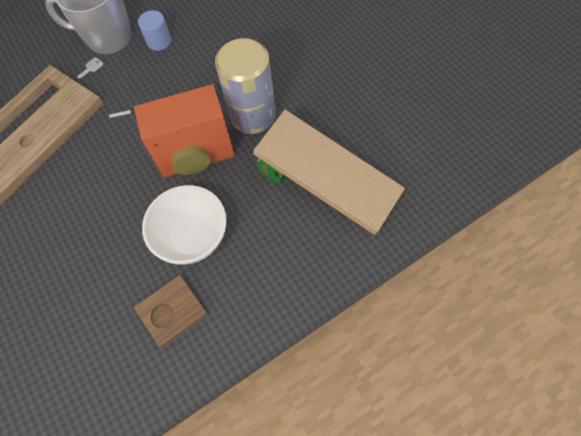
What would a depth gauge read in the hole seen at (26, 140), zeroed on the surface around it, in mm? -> 8 mm
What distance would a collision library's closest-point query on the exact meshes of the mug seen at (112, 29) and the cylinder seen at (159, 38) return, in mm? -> 22 mm
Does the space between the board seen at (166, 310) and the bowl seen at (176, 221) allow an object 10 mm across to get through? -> yes
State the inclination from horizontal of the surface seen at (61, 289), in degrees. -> 0 degrees
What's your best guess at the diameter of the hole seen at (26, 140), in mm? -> 22 mm
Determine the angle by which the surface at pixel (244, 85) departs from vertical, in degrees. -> 0 degrees
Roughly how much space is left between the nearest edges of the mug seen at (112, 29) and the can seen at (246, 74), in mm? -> 206 mm
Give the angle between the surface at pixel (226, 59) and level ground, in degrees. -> 0 degrees
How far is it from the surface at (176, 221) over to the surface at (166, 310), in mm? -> 118 mm
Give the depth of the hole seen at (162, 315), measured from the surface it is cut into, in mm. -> 7 mm
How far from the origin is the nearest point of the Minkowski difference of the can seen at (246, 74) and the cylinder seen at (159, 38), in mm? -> 158 mm
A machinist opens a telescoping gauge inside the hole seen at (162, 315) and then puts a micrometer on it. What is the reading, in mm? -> 30 mm
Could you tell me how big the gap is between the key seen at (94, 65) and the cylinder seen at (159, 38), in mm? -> 73 mm
